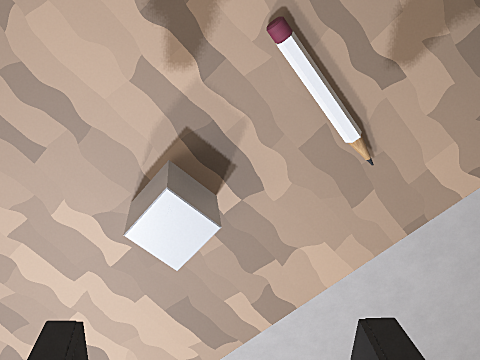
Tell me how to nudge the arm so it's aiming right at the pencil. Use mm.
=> Roughly 52mm right and 53mm up.
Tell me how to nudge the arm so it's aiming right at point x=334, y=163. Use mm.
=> Roughly 69mm right and 10mm up.
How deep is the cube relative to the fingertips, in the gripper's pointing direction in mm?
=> Roughly 83mm.
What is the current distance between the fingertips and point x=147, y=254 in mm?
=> Around 129mm, I'd say.
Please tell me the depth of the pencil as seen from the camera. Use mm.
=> That's 204mm.
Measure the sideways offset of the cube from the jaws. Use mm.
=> Roughly 15mm left for the cube.
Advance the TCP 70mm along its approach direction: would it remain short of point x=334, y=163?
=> Yes
